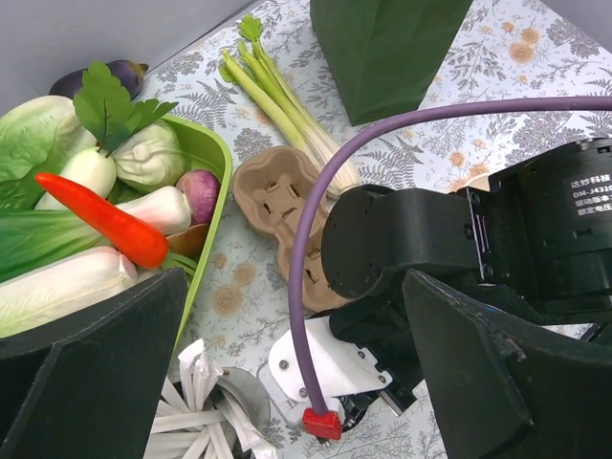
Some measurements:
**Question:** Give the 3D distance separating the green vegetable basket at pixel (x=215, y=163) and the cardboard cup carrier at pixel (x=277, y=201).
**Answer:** 11.3 centimetres

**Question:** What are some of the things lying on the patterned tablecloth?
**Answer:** A green container of vegetables, celery, an eggplant, a cardboard cup carrier, a dark green bag or box, and a metal cup of white wrapped sticks

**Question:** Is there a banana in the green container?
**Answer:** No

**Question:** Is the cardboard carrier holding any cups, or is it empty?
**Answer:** Empty

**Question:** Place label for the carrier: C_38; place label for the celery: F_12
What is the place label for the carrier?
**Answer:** C_38

